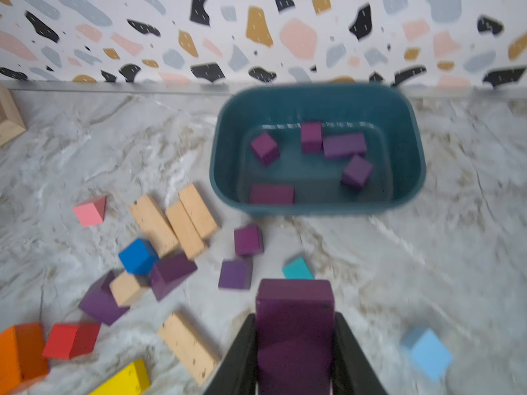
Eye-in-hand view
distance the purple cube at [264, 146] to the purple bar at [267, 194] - 6.3 cm
